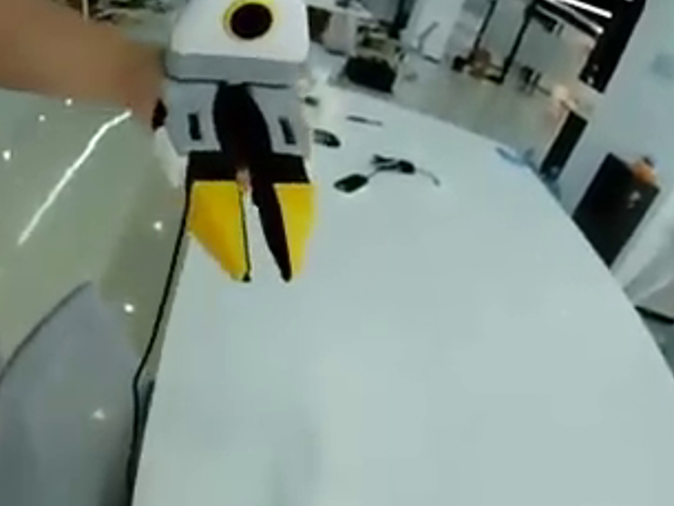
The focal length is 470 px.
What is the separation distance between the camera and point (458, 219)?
1.156 metres

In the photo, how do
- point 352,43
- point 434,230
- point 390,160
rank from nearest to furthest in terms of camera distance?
1. point 434,230
2. point 390,160
3. point 352,43

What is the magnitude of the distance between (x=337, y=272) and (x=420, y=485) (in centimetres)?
39.8

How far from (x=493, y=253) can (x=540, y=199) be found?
61.6cm

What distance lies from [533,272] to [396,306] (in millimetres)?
483

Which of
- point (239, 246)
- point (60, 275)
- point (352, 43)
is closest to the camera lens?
point (239, 246)

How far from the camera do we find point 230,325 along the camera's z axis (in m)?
0.638

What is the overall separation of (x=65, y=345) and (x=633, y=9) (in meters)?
4.180

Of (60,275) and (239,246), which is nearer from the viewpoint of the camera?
(239,246)

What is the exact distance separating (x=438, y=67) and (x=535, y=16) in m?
1.725

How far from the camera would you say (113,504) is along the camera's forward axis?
1.279ft

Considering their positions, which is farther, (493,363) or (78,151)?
(78,151)

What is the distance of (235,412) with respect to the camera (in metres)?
0.531

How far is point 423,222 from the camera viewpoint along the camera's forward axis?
1.078m

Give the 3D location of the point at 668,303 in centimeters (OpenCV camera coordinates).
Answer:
(253.1, 29.3, 288.6)

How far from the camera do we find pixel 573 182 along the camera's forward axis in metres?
3.153

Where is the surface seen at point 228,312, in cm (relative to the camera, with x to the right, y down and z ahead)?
(-15.6, 8.6, 65.8)

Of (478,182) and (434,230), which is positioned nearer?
(434,230)

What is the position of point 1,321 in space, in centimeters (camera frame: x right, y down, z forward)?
(-128.7, 23.1, 144.7)

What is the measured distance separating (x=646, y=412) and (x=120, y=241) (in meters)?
2.116

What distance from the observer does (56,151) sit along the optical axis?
246.1 cm

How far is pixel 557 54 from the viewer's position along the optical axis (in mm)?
5812

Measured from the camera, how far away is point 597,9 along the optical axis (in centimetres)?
492.1
